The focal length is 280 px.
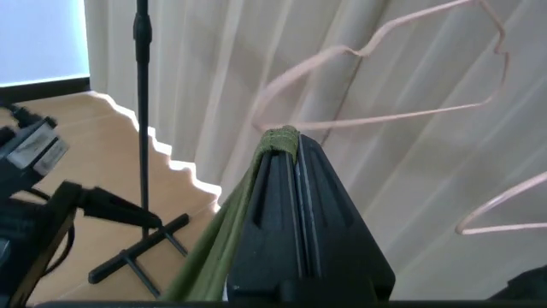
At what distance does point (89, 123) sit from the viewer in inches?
56.91

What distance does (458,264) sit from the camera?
0.728m

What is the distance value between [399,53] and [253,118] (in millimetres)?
491

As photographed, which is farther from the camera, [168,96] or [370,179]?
[168,96]

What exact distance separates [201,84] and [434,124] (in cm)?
80.2

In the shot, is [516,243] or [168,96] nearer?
[516,243]

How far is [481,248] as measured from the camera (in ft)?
2.223

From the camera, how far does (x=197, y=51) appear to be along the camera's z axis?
3.309 feet

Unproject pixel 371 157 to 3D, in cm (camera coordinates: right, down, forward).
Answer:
(27.1, 0.9, 76.9)

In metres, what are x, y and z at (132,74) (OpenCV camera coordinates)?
(-0.688, -0.387, 1.329)

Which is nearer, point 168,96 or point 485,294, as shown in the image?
point 485,294

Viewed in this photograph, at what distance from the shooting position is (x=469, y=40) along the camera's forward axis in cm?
54.9

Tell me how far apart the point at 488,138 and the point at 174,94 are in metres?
1.075

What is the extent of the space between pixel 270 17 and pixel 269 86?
19.7 cm

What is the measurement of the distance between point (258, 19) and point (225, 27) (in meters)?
0.135

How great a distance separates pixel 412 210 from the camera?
747 mm

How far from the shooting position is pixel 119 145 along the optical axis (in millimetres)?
1390

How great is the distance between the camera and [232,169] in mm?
1120

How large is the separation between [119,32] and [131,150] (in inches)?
21.95

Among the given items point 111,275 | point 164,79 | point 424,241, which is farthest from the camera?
point 164,79

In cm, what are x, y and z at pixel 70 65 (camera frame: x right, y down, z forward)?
(-116.9, -51.2, 156.2)

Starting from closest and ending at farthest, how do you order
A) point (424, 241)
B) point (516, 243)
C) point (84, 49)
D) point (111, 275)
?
point (516, 243), point (424, 241), point (111, 275), point (84, 49)

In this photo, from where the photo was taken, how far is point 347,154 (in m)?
0.811
